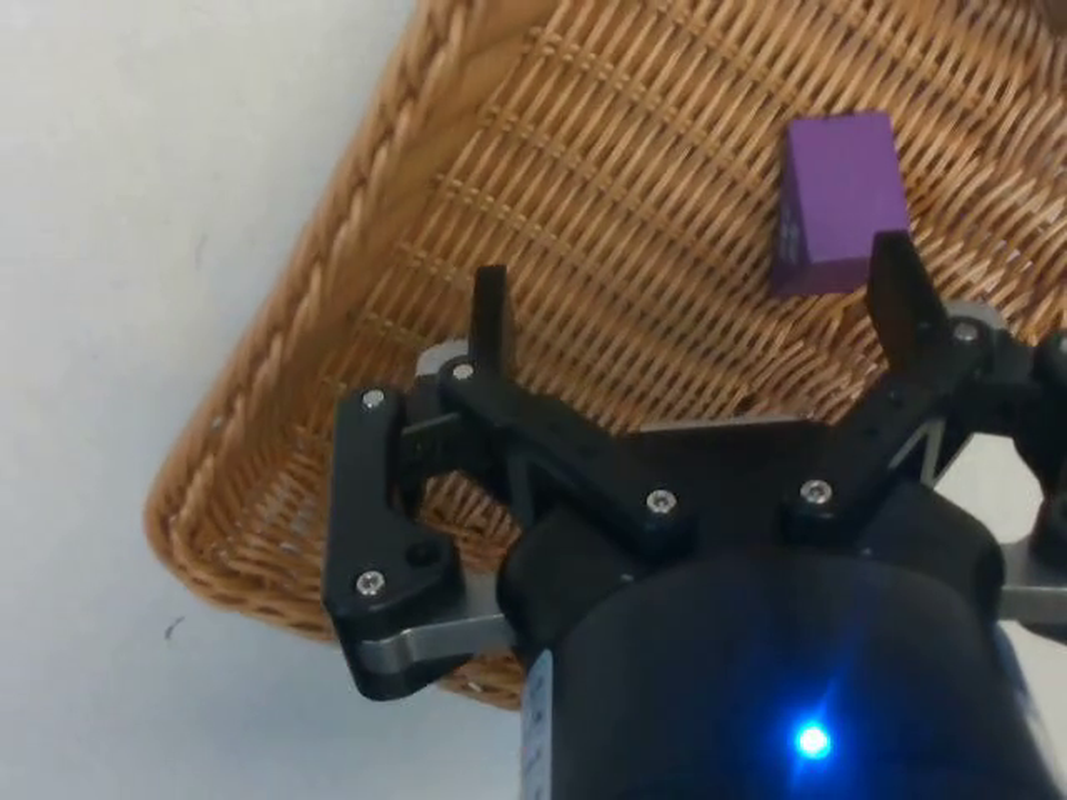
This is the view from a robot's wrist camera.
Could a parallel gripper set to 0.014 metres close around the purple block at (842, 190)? no
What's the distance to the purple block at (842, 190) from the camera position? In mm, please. 290 millimetres
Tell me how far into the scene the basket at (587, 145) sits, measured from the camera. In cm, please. 30 centimetres
